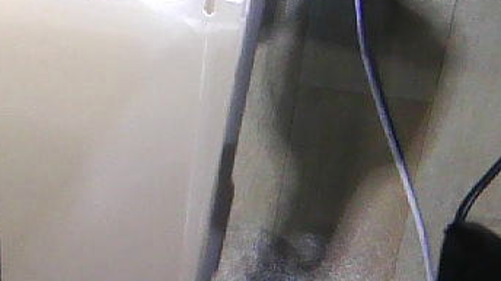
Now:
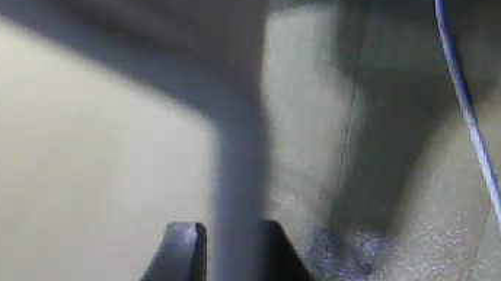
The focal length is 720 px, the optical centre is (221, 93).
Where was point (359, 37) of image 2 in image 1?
[297, 62]
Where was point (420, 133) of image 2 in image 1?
[349, 145]
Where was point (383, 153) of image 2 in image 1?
[319, 163]
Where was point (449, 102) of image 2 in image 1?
[372, 118]
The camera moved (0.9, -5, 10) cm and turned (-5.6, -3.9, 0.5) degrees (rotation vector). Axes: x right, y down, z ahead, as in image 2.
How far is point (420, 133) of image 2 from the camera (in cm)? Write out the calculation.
Same point in image 1: (349, 145)
Lens distortion: small
Without the rotation = (349, 145) rotated by (5.6, 3.9, -0.5) degrees = (400, 73)
Shift in y = 73 - 133 = -60 px
Pixels from centre = 73 - 93 = -20 px
Depth = (focal length * move down - pixels from centre * move ahead) / shift = (720 * (-5) - (-20) * 10) / (-60) = (-3600 - (-200)) / (-60) = -3400 / (-60) = 56.7 cm
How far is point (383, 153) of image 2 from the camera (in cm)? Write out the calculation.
Same point in image 1: (319, 163)
Lens distortion: small
Without the rotation = (319, 163) rotated by (5.6, 3.9, -0.5) degrees = (369, 92)
Shift in y = 92 - 153 = -61 px
Pixels from centre = 92 - 93 = -1 px
Depth = (focal length * move down - pixels from centre * move ahead) / shift = (720 * (-5) - (-1) * 10) / (-61) = (-3600 - (-10)) / (-61) = -3590 / (-61) = 58.9 cm
